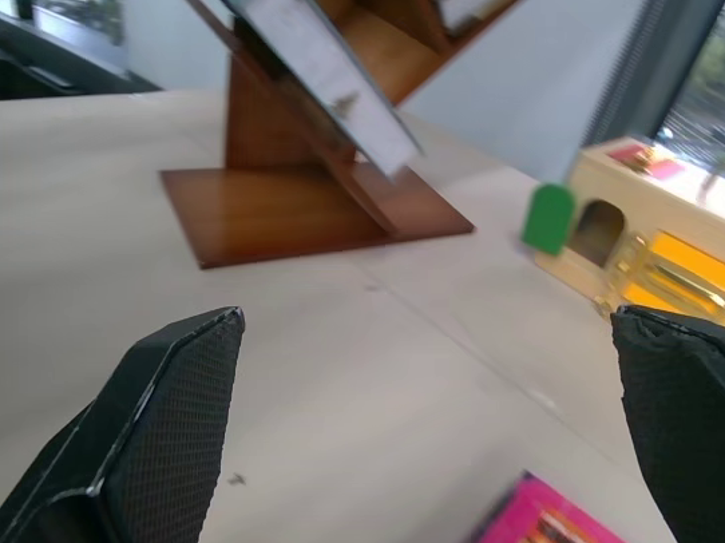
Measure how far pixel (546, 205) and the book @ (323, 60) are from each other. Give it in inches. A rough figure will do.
About 10 inches.
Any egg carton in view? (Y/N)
N.
